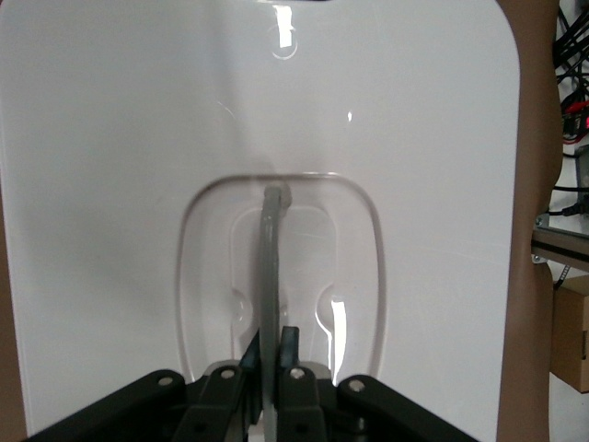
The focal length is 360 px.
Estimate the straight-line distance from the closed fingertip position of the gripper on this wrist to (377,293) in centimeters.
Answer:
5.7

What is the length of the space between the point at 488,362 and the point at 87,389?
19.1 cm

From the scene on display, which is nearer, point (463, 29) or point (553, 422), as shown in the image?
point (463, 29)

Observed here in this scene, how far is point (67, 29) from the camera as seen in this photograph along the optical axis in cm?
13.2

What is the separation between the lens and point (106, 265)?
14.5 cm

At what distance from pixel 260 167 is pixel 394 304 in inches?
3.54

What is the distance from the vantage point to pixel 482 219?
172mm

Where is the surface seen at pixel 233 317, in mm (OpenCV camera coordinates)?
(-28, 40, 156)

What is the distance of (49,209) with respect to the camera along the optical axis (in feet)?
0.456

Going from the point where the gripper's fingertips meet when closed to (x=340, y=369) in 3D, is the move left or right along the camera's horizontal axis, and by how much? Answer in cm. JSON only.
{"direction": "right", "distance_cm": 3.2}

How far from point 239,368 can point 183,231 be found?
6.1 cm

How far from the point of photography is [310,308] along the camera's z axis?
0.165 meters

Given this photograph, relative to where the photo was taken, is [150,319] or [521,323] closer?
[150,319]

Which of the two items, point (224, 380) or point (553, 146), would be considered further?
point (553, 146)

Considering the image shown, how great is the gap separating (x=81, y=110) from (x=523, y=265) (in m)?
0.631

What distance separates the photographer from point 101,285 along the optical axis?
145 mm

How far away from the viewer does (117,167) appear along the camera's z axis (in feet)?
0.467

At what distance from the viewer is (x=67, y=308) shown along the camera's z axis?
14.4 cm

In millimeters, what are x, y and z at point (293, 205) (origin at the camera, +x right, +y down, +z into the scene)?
(-2, -8, 157)

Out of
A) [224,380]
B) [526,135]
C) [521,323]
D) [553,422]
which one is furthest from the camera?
[553,422]

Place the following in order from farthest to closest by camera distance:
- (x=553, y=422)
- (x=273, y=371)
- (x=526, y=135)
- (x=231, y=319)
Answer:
1. (x=553, y=422)
2. (x=526, y=135)
3. (x=231, y=319)
4. (x=273, y=371)

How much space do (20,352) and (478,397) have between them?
0.707 ft

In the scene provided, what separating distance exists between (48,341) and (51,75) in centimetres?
10.5

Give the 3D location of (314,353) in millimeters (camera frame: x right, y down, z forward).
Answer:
(8, 61, 168)

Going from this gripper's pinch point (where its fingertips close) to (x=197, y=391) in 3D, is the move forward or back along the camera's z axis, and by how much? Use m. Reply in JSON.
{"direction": "back", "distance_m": 0.054}

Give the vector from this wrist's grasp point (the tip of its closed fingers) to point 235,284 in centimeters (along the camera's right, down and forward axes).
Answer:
(-1.7, -3.7, -1.0)

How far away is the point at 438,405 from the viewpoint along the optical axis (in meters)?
0.185
